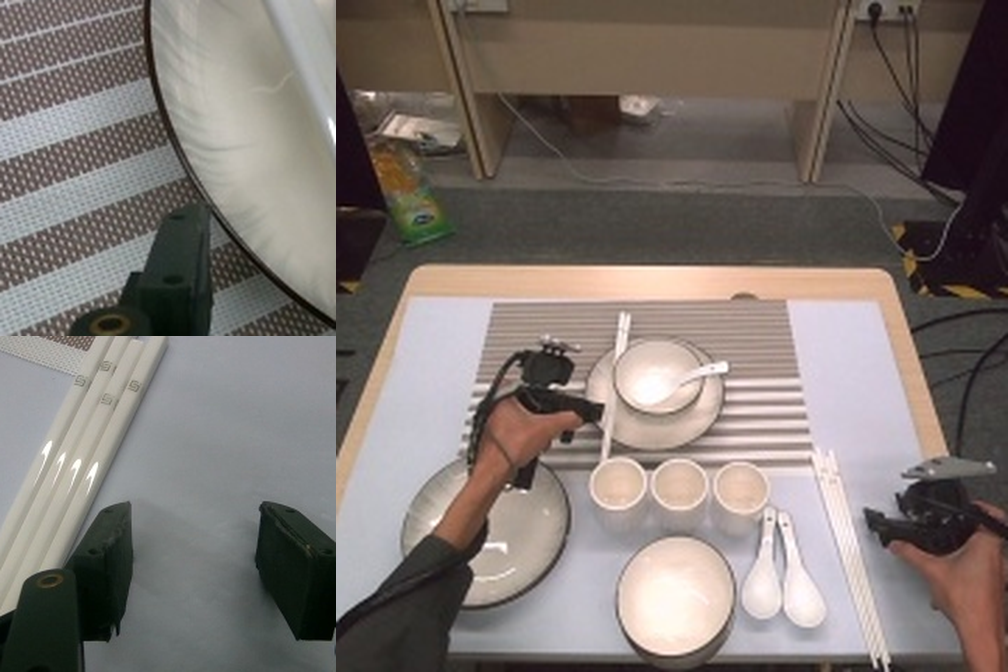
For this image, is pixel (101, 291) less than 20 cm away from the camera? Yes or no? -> yes
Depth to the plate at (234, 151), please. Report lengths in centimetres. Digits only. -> 13.6
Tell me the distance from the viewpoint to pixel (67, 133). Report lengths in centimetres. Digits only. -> 14.8
